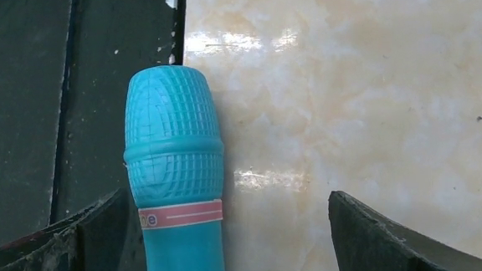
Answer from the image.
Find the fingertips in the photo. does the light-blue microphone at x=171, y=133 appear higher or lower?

Higher.

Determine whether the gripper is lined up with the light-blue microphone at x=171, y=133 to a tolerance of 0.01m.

No.

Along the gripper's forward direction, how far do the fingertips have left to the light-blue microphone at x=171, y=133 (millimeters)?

Approx. 22mm.

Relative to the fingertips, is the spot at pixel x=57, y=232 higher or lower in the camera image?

Lower.

